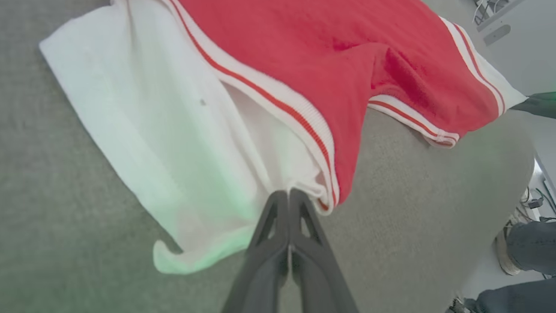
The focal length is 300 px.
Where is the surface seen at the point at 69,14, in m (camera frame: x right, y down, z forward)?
(-0.109, -0.074, 0.153)

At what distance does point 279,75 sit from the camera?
166 mm

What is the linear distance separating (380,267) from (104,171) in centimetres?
17.5

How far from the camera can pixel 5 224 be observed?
11.9cm

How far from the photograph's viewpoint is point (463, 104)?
10.39 inches

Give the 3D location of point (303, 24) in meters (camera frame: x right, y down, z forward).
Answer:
(0.019, -0.097, 0.212)

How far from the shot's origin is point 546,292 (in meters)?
0.549

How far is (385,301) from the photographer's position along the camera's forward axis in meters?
0.193

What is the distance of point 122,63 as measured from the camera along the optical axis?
15.2 centimetres

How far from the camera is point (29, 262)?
0.119m

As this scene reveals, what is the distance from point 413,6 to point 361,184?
8.73 inches

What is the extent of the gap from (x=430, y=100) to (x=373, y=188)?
107 mm

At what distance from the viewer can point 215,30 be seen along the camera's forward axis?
0.562ft

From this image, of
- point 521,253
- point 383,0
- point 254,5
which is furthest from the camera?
point 521,253

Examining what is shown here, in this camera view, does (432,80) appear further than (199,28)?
Yes

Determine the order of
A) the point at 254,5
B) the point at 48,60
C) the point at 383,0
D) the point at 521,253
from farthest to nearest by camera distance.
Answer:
the point at 521,253 > the point at 383,0 > the point at 254,5 > the point at 48,60

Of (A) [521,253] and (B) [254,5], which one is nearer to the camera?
(B) [254,5]

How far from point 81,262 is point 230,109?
3.64 inches

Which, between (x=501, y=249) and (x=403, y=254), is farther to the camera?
(x=501, y=249)

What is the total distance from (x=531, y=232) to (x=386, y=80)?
3.158ft

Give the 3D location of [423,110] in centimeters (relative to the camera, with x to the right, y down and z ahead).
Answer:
(13.2, -4.1, 26.0)

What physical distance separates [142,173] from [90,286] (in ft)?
0.168

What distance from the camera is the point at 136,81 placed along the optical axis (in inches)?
5.93
